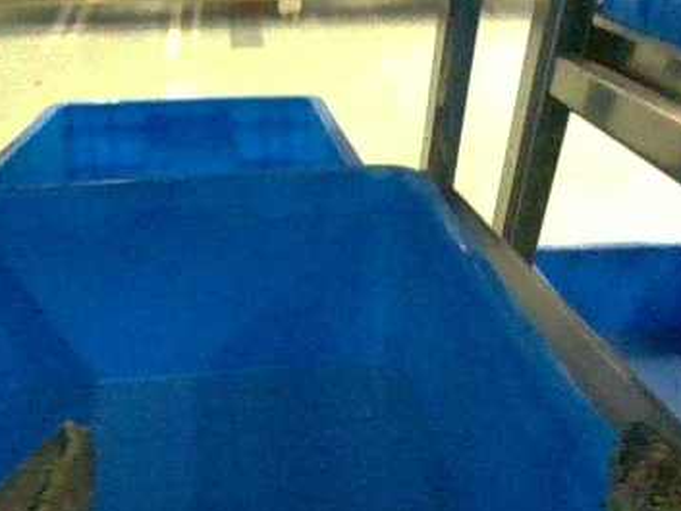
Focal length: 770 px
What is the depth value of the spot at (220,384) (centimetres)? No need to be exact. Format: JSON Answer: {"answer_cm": 59}
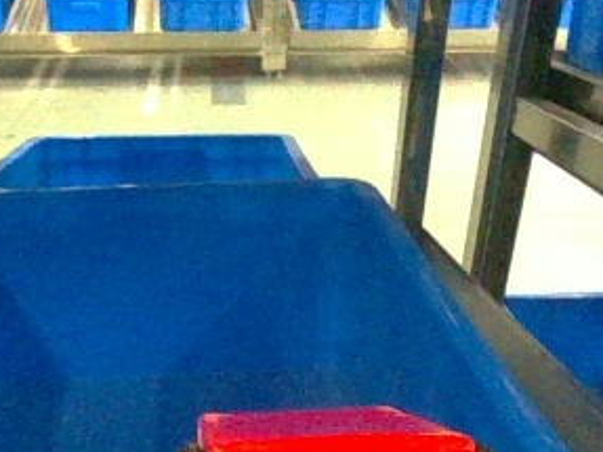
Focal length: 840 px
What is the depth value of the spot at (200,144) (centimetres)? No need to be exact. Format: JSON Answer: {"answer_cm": 109}
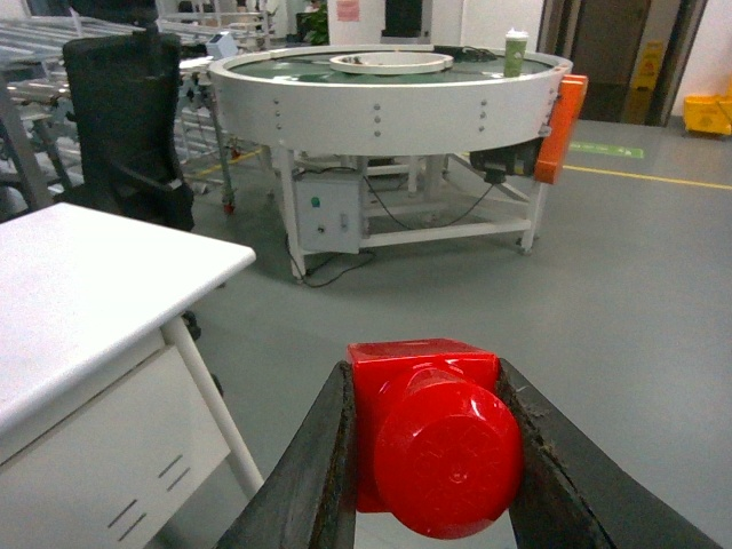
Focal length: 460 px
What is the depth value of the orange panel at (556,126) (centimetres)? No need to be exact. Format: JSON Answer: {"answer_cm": 187}
